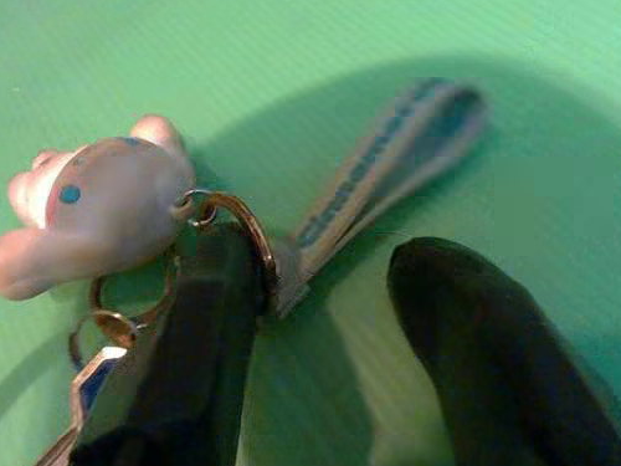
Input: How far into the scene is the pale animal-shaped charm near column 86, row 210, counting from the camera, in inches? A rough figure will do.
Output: 4 inches.
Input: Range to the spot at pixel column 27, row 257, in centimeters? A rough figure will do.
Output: 10 centimeters.
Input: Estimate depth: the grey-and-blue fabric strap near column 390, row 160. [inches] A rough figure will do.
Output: 4 inches.
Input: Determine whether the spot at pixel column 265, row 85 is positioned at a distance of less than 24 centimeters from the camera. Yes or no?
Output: Yes.
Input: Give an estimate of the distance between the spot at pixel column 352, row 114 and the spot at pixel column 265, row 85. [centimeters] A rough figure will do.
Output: 3 centimeters.
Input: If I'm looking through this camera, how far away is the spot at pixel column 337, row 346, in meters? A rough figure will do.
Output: 0.10 meters.
